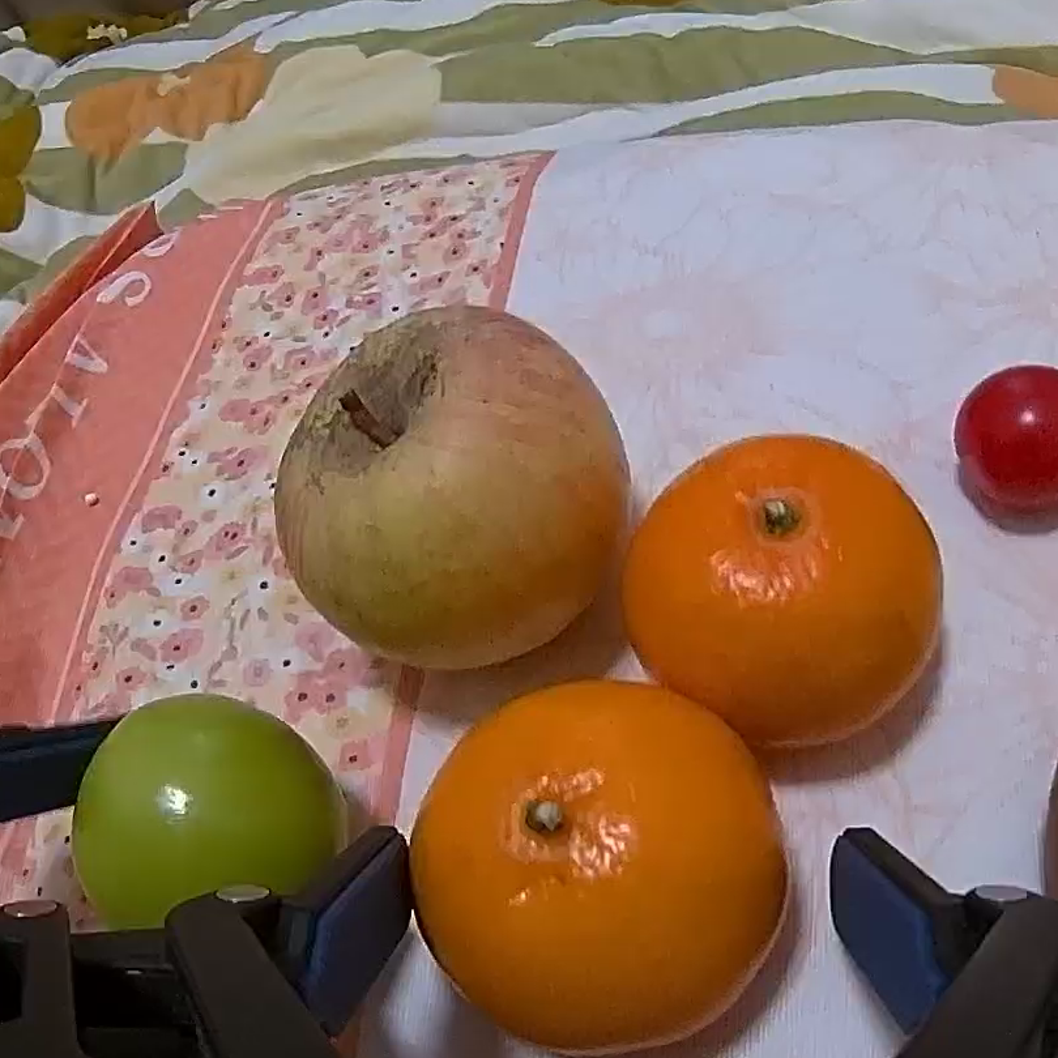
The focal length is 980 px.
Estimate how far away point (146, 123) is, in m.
0.813
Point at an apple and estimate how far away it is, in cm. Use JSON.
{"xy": [449, 504], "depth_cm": 16.8}
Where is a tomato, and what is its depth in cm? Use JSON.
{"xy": [1029, 427], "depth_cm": 18.8}
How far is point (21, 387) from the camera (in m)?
0.282
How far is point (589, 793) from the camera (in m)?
0.141
